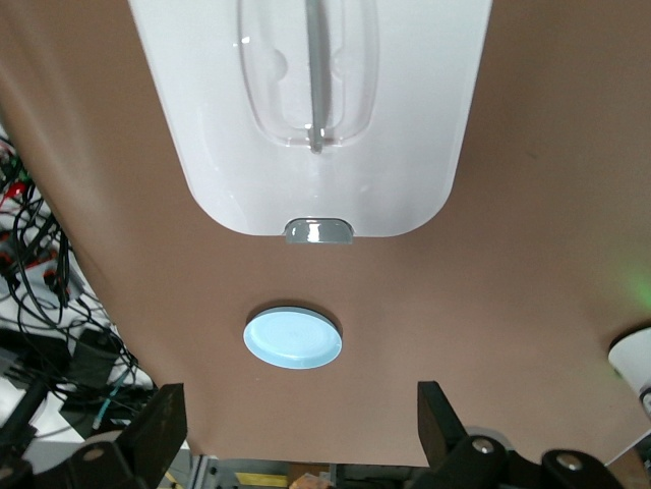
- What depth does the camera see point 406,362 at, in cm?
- 81.2 centimeters
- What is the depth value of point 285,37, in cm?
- 27.0 centimeters
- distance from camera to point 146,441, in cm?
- 11.7 centimeters
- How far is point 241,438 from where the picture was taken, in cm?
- 111.9 centimeters
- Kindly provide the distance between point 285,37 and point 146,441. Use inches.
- 10.1 inches
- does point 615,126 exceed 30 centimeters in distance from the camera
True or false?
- true
